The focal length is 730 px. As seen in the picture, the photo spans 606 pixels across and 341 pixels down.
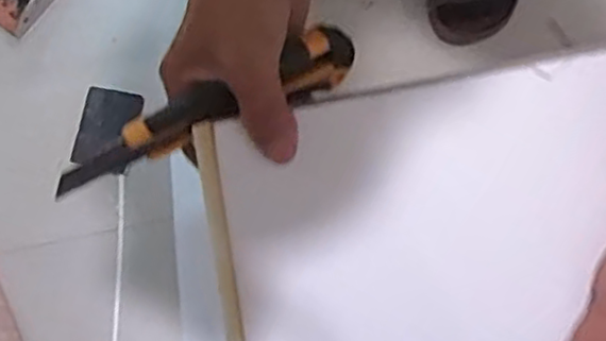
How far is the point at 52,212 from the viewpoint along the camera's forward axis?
0.800 metres

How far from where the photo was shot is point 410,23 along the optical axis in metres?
0.902

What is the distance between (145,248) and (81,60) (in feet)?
0.784

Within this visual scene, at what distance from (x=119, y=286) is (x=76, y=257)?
6.1 cm

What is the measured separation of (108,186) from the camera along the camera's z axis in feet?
2.669

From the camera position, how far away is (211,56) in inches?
14.46

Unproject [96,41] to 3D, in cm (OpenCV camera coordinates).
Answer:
(-25.1, -15.6, 84.5)

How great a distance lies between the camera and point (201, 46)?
1.205 feet

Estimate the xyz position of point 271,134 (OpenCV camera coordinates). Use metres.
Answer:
(-0.018, -0.019, 0.376)

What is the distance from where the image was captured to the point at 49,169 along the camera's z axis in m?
0.812

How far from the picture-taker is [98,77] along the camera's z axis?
0.839 metres

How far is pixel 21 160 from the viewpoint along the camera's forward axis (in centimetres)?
80.5

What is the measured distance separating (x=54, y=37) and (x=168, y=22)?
0.139m

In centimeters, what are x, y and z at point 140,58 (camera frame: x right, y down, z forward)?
(-19.7, -13.5, 85.1)

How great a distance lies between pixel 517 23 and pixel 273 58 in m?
0.611

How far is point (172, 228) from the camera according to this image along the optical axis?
82.6 cm
